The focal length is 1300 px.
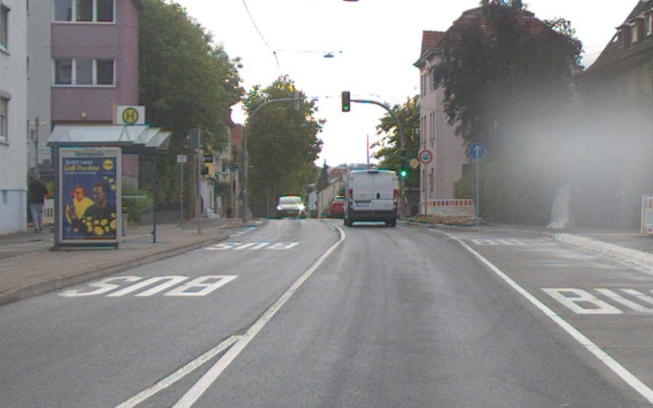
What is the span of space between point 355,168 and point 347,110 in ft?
49.0

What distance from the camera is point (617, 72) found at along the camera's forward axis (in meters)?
65.2

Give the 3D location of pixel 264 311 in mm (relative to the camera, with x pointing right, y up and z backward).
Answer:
(-768, -1278, -16537)

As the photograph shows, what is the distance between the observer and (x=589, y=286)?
64.7 ft

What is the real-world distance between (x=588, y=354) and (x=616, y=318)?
3.63 m

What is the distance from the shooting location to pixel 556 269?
79.1 ft

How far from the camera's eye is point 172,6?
67.2m

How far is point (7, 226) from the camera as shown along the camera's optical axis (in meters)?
40.8

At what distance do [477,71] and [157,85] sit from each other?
17.1 meters

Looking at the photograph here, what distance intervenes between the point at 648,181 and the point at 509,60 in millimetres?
26138

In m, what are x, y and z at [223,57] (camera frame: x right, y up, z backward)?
(-6.14, 8.48, -80.18)

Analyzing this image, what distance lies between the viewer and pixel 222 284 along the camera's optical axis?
20886mm

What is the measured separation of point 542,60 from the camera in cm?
6561

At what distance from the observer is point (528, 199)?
165 ft

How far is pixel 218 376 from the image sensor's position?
36.3ft

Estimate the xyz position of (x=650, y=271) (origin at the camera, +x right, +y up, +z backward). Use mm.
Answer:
(5935, -1185, -23436)
